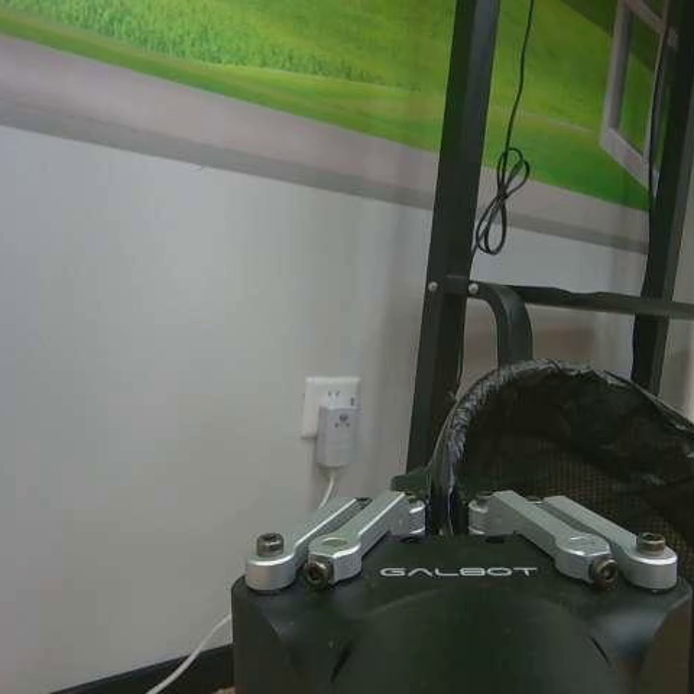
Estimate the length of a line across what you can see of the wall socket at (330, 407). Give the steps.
Physical size: about 8.1 cm
Opposite edges: (304, 407), (359, 407)
Size in the image = 359 - 304 = 55 px
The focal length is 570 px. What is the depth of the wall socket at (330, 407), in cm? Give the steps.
Distance from the camera = focal length * physical size / size in the image = 570 * 8.1 / 55 = 83.9 cm
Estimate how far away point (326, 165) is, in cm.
75.5
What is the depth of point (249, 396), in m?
0.743
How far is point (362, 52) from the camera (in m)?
0.761
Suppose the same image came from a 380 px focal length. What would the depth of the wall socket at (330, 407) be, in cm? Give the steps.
Distance from the camera = focal length * physical size / size in the image = 380 * 8.1 / 55 = 56.0 cm
